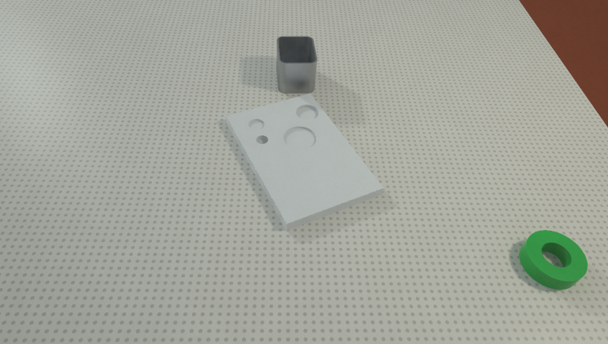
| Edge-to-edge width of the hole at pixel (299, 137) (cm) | 4.5 |
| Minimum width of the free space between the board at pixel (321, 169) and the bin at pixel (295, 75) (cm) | 1.6 |
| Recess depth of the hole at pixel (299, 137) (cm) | 0.3 |
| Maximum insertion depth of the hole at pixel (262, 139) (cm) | 0.7 |
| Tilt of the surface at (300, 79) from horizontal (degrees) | 90 |
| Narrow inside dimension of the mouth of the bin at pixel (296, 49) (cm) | 5.3 |
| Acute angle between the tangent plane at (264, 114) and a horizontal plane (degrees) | 0 |
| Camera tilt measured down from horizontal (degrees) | 48 |
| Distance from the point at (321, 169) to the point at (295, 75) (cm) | 17.3 |
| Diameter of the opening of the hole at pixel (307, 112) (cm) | 3.3 |
